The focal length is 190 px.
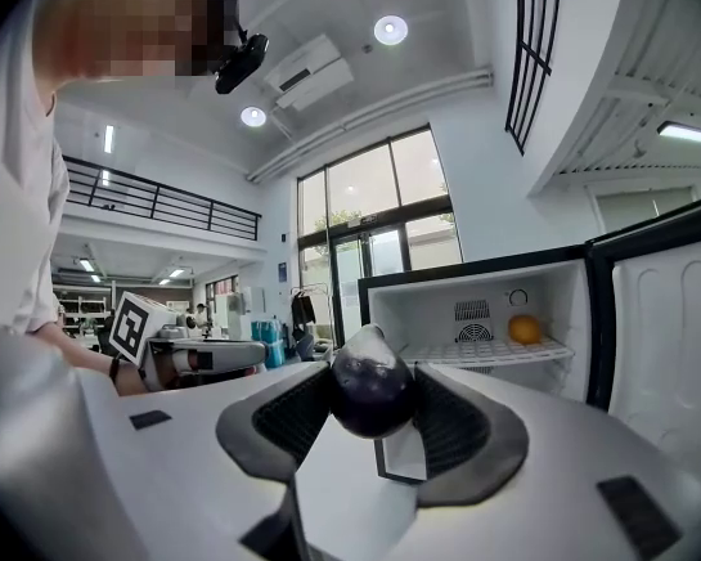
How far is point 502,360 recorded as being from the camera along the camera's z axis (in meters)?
0.27

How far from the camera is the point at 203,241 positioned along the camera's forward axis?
3531mm

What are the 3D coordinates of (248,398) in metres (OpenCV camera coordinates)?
(-0.034, 0.039, 0.057)

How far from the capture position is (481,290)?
424mm

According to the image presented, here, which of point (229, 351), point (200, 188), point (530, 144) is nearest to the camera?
point (229, 351)

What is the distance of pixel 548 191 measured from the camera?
5.881 feet

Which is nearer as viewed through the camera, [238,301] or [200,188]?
[200,188]

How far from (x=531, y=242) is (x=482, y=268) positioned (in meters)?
2.91

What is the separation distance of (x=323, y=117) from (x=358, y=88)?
100.5 cm

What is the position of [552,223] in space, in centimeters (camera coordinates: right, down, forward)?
(279.4, -75.9, 180.2)

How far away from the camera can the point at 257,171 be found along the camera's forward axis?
4250 mm

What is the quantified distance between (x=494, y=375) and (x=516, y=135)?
142.61 inches

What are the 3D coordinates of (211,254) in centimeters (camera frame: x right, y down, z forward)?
(-295.3, -51.1, 370.2)

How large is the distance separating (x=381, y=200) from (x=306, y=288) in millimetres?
2369

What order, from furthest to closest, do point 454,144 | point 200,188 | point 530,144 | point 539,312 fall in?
point 200,188
point 454,144
point 530,144
point 539,312

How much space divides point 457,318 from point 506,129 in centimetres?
370.6

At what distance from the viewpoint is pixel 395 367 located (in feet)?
0.29

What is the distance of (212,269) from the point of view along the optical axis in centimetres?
511.3

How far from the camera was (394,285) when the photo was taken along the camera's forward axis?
1.108 feet

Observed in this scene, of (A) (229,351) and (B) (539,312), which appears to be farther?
(B) (539,312)

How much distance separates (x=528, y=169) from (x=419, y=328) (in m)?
3.01

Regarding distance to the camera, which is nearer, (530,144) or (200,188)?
(530,144)

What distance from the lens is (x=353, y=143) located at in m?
3.62
